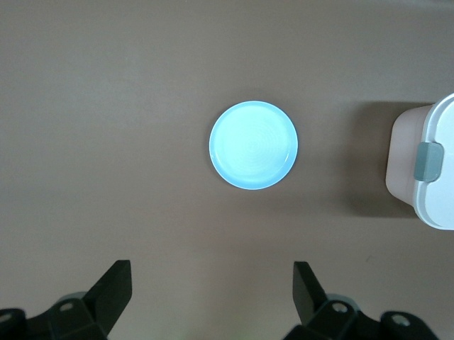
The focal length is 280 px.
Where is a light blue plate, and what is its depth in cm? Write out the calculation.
Position in the image: (252, 138)
Endpoints: (209, 145), (297, 145)
Span in the image = 297 − 209 = 88 px
True span ≈ 18.5 cm
Distance = focal length × true span / span in the image = 280 × 18.5 / 88 = 58.9 cm
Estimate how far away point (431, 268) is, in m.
0.654
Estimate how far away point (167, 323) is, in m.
0.661
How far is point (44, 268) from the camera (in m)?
0.628
